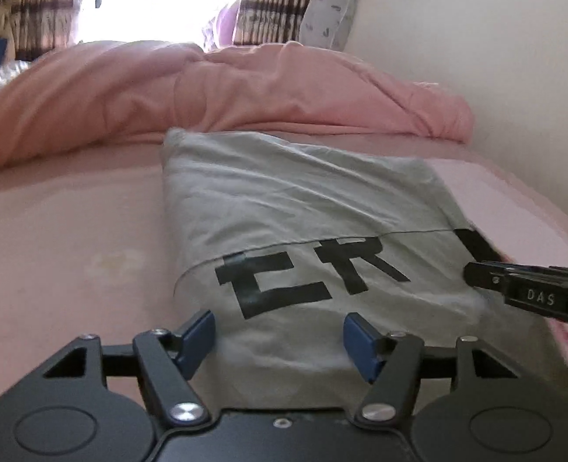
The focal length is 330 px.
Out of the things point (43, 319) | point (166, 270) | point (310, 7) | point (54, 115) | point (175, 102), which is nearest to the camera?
point (43, 319)

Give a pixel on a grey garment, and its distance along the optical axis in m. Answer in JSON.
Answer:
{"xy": [311, 216], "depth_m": 0.219}

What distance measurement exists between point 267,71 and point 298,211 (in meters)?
0.529

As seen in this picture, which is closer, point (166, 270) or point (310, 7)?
point (166, 270)

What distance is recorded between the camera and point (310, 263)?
18.7 cm

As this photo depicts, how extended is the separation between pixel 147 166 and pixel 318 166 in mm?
254

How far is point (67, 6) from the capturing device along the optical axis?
1.285 metres

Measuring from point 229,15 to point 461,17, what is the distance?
160.0cm

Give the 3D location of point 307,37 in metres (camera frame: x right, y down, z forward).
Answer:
(0.172, -1.407, 2.071)

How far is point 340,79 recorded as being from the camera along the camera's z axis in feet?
2.219

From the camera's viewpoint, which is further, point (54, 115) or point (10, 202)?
point (54, 115)

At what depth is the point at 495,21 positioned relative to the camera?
3.396 feet

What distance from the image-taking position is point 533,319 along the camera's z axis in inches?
7.89

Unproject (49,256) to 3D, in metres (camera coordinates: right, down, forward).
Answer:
(-0.209, 0.022, 0.235)

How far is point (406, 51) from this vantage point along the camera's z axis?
159.4 centimetres

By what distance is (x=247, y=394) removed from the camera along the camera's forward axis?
129mm

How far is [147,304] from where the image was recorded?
21.4 cm

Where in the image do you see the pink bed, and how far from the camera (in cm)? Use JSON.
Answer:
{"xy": [49, 234], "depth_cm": 26.1}

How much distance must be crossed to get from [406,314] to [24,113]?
0.545 metres
